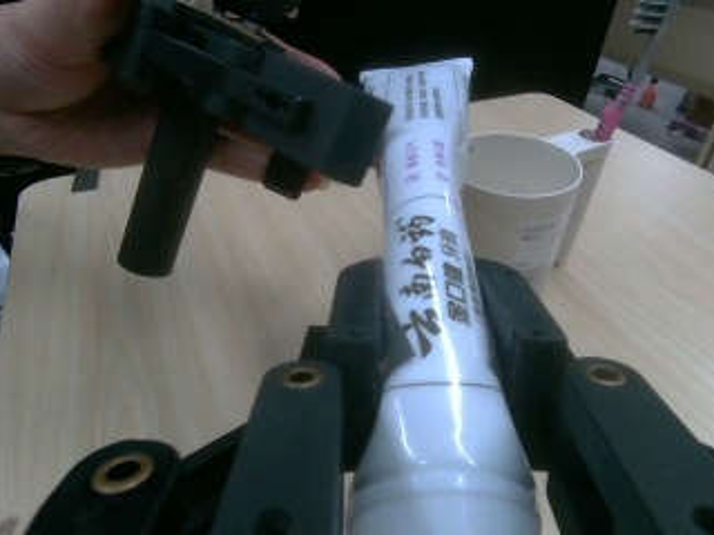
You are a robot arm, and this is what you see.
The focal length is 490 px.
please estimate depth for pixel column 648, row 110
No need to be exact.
206 cm.

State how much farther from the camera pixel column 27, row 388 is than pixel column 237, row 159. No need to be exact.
5 cm.

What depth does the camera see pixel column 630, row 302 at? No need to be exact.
32 cm.

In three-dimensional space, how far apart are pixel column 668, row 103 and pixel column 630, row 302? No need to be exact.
218 cm.

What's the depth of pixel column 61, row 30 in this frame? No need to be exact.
16 cm.

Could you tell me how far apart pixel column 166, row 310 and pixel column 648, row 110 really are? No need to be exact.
235 cm.

